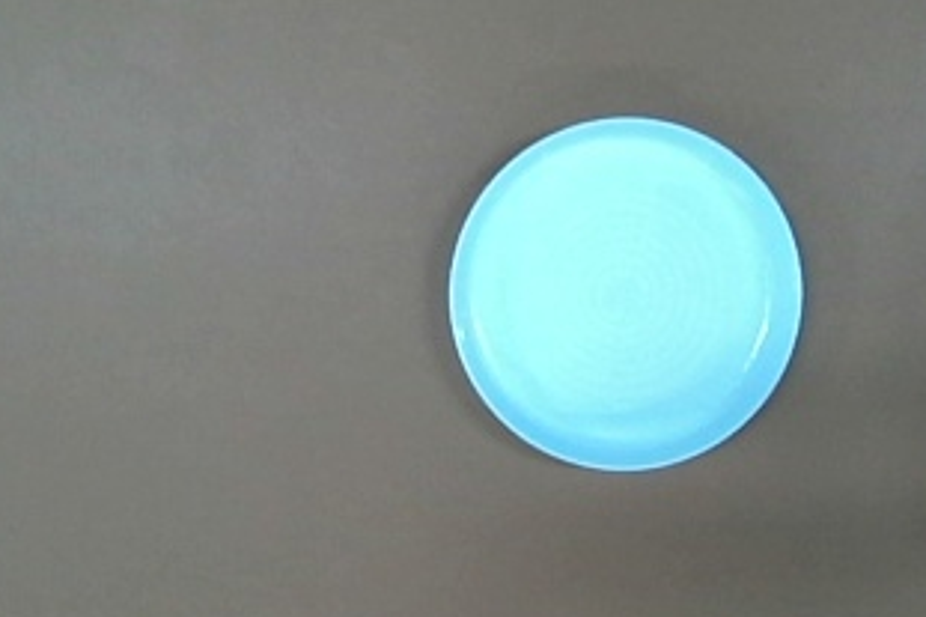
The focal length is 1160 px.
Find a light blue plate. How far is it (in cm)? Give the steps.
Pixel: (629, 290)
Endpoints: (626, 117), (626, 472)
Apparent size = 472 - 117 = 355 px
Real size ≈ 18.8 cm
Distance = focal length * real size / apparent size = 1160 * 18.8 / 355 = 61.4 cm
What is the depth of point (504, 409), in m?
0.618
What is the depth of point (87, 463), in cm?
63.2
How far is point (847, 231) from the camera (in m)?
0.627
